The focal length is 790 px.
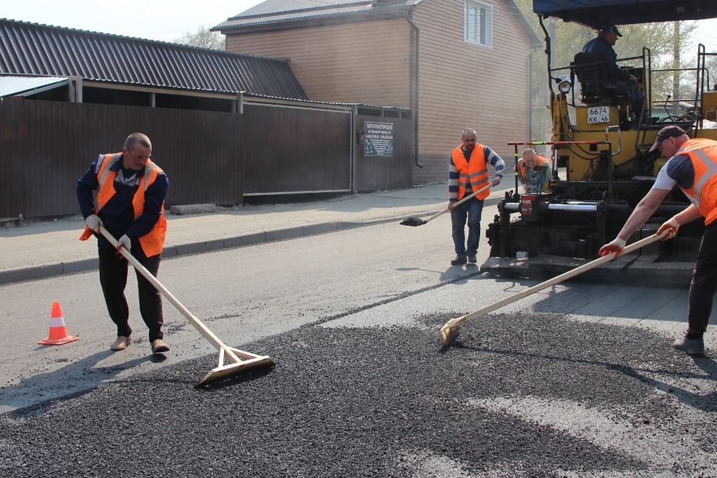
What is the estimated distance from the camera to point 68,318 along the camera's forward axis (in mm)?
6997

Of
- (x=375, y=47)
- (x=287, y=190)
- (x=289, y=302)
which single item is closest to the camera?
(x=289, y=302)

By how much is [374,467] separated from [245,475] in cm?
56

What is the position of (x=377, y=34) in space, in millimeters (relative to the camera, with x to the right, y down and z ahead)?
(578, -6290, 24111)

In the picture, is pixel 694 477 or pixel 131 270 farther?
pixel 131 270

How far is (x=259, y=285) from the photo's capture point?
27.4ft

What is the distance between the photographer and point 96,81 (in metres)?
14.5

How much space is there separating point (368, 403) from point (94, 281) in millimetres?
5596

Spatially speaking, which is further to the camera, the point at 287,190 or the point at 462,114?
the point at 462,114

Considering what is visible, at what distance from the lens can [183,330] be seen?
248 inches

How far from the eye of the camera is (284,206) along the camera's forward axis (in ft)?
56.3

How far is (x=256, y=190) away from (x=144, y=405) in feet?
42.5

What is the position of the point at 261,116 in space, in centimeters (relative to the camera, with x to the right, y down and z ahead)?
(-212, -268, 1731)

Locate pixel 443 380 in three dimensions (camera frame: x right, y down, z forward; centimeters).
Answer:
(50, 83, 464)

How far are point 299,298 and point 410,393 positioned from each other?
3186 millimetres

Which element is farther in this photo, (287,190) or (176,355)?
(287,190)

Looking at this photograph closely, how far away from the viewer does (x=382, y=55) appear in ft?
78.9

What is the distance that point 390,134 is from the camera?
21122mm

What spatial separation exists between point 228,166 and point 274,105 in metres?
2.27

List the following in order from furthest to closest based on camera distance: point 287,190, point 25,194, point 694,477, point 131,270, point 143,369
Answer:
point 287,190 > point 25,194 > point 131,270 > point 143,369 > point 694,477

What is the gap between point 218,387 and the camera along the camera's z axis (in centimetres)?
468

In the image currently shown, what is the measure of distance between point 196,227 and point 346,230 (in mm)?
2559

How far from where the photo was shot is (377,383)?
463 centimetres
